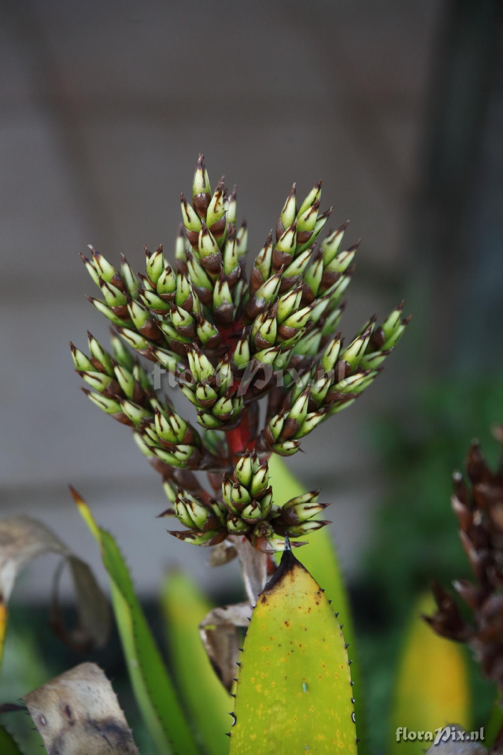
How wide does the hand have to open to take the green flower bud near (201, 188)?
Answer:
6 millimeters
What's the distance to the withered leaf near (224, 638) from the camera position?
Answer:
388 millimeters
